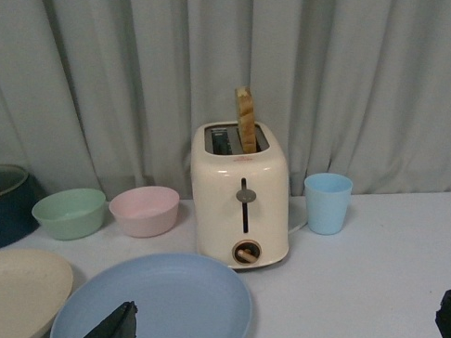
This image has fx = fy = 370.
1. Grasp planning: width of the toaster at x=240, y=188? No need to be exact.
roughly 125 millimeters
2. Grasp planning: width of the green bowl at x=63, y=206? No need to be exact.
roughly 104 millimeters
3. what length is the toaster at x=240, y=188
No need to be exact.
roughly 191 millimeters
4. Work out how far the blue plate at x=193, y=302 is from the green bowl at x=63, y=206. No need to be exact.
roughly 348 millimeters
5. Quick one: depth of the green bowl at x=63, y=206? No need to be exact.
roughly 668 millimeters
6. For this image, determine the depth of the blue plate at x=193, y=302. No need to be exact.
roughly 479 millimeters
